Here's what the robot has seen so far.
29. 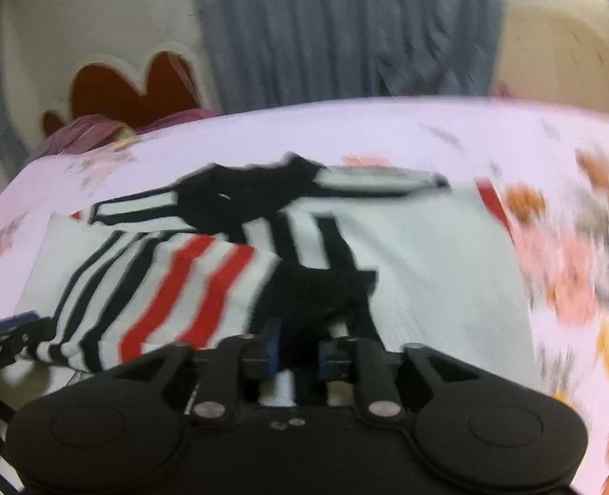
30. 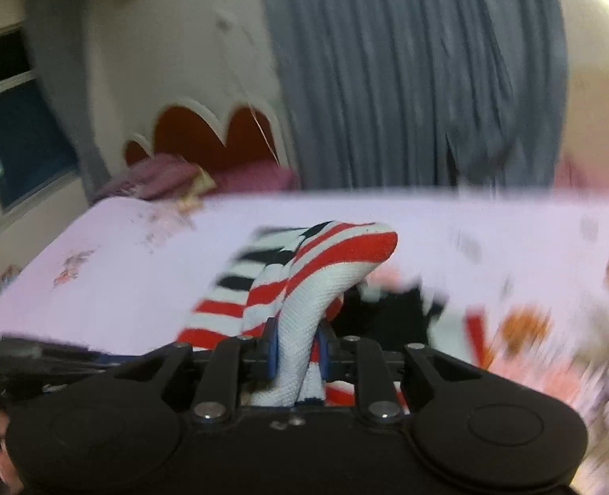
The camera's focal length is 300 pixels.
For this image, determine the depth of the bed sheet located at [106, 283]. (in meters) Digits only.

0.414

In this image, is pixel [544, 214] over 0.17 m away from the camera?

Yes.

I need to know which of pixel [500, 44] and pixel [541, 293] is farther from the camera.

pixel [500, 44]

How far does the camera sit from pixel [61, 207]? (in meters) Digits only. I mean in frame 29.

0.351

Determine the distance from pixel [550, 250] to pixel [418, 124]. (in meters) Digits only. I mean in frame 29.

0.244

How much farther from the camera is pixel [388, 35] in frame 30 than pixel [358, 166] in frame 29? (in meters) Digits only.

0.781

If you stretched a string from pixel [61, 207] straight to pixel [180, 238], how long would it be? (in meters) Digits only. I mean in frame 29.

0.306

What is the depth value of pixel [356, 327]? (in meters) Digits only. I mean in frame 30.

0.261

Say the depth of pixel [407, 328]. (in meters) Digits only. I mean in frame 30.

0.244

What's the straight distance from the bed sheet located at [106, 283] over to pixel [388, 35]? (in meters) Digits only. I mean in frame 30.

1.436

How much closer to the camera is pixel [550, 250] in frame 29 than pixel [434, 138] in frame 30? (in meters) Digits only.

1.083

